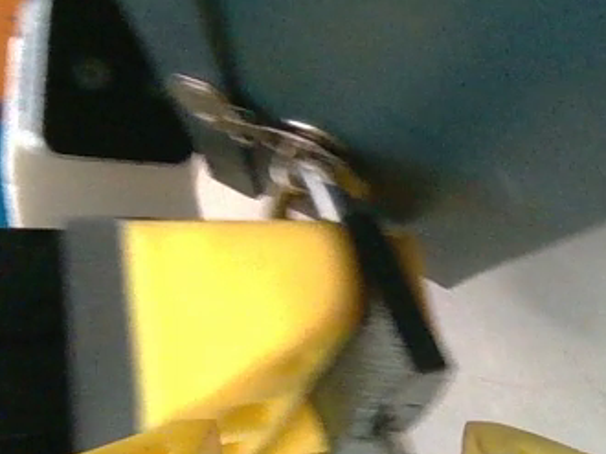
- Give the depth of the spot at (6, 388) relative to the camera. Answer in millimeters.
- The camera is 147mm from the spot at (6, 388).
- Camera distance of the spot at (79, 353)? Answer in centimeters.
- Looks like 13.7cm.
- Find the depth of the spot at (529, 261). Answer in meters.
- Looks like 0.235m.
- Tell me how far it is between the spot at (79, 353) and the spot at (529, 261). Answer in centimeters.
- 15.2cm
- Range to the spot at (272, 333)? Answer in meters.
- That's 0.107m.
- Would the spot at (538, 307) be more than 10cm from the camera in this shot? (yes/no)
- yes
